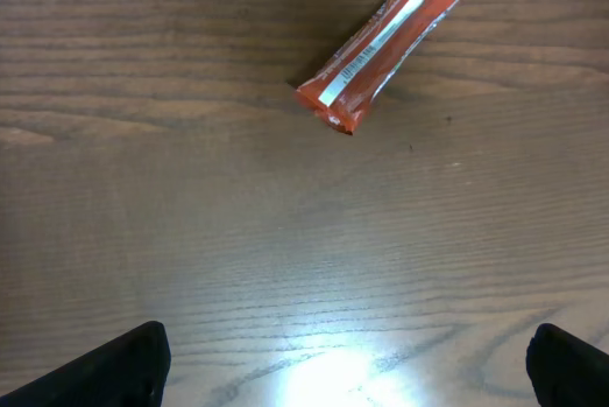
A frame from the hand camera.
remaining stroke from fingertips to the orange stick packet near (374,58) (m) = 0.212
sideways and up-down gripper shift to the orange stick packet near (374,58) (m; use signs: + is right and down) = [0.020, -0.051]
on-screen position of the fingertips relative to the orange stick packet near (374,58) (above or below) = below
